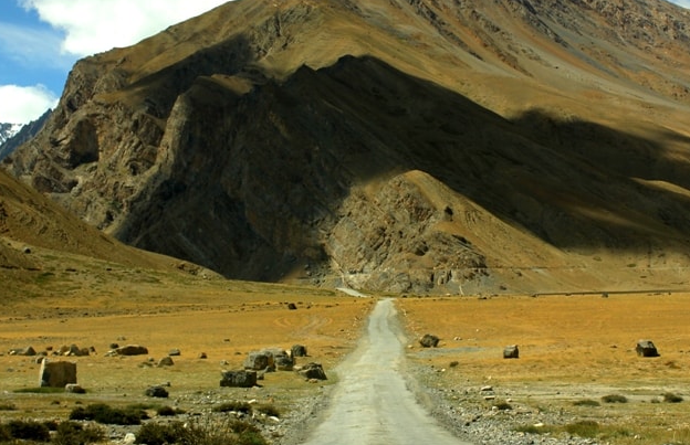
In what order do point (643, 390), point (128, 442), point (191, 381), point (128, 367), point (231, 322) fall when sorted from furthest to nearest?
1. point (231, 322)
2. point (128, 367)
3. point (191, 381)
4. point (643, 390)
5. point (128, 442)

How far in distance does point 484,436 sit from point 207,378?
17.3 metres

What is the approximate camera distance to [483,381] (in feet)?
112

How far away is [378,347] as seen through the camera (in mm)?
53573

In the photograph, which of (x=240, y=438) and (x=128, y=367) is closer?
(x=240, y=438)

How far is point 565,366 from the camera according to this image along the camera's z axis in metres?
39.2

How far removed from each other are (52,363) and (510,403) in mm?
15456

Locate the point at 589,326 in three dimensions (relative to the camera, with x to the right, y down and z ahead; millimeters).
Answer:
(18608, 7921, 69083)

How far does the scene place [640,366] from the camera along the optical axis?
38249 millimetres

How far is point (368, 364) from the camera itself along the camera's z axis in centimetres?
4273

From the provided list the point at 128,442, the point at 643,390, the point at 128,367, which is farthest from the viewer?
the point at 128,367

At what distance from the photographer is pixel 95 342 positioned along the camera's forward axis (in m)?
55.9

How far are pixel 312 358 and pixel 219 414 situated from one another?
22059 mm

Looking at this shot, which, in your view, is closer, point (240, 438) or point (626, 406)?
point (240, 438)

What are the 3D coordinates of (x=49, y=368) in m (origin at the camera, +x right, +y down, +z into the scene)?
(-9.89, 4.89, 31.69)

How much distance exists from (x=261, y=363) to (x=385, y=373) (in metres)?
5.41

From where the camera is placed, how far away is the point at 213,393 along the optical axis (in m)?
30.8

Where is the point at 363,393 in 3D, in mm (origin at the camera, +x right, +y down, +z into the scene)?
(632, 5779, 31214)

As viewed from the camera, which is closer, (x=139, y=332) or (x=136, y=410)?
(x=136, y=410)

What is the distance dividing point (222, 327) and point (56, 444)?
53.9 metres

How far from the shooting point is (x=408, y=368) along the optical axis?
40.5m

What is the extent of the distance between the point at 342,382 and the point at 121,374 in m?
9.15

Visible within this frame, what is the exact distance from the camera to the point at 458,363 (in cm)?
4163
